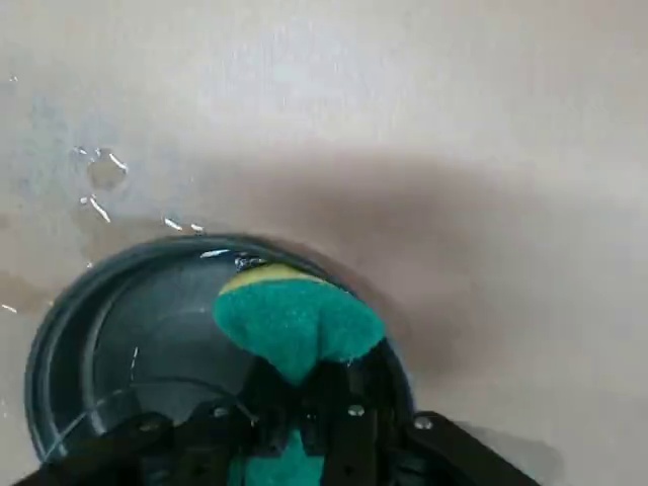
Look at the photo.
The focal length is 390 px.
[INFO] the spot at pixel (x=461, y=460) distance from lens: 8.7 centimeters
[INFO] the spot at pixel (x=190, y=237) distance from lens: 15.6 centimeters
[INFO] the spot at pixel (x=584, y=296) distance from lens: 16.8 centimeters
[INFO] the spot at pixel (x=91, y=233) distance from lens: 17.5 centimeters
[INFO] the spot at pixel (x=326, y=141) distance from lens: 15.9 centimeters
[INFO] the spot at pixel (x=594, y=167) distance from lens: 15.5 centimeters
